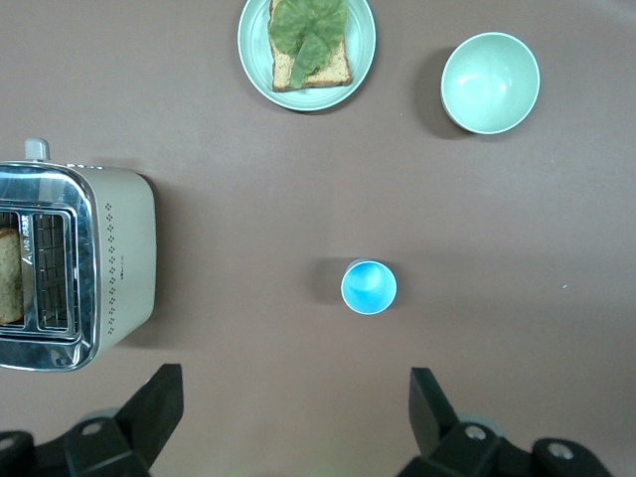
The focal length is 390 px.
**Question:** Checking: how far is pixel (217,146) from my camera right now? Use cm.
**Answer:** 59.9

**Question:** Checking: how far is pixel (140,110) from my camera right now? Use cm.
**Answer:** 59.3

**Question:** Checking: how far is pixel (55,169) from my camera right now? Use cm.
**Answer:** 43.2

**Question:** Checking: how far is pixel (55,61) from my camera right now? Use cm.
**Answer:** 58.4

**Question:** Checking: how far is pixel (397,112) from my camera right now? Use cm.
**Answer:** 58.8

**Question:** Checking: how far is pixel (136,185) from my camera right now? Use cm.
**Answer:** 55.7

